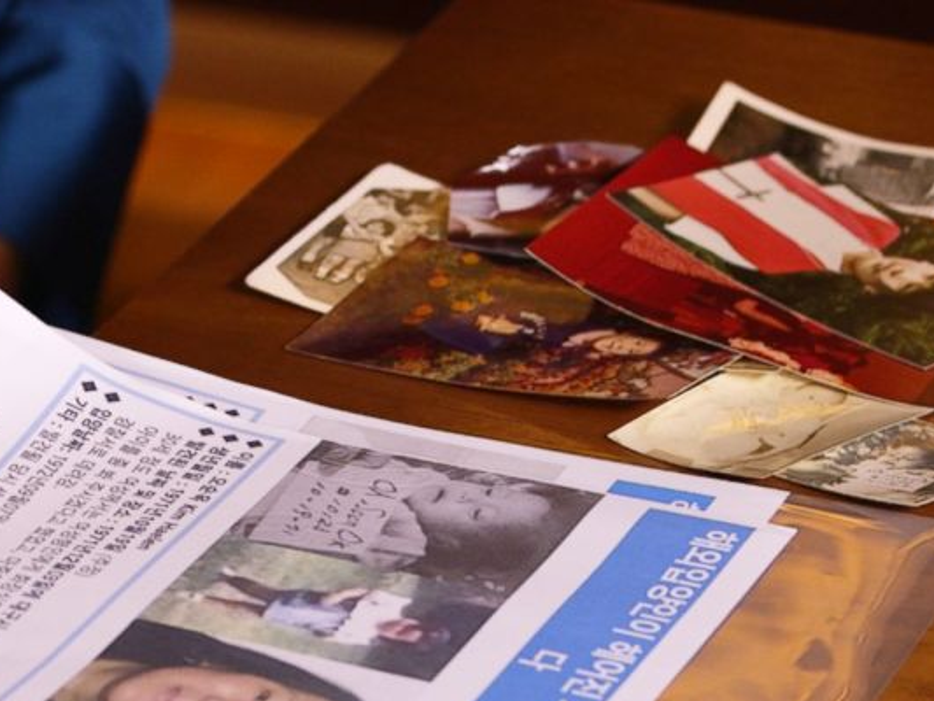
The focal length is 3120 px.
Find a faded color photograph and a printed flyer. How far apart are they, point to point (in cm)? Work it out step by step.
Faded color photograph: pixel (502, 332), depth ≈ 90.3 cm
Printed flyer: pixel (198, 570), depth ≈ 76.7 cm
Difference across the image ≈ 11.2 cm
Depth difference = 90.3 − 76.7 = 13.6 cm
Straight-line distance = √(difference across the image² + depth difference²) = √(11.2² + 13.6²) = 17.6 cm
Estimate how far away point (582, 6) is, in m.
1.174
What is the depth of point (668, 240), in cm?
95.3
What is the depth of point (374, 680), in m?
0.726
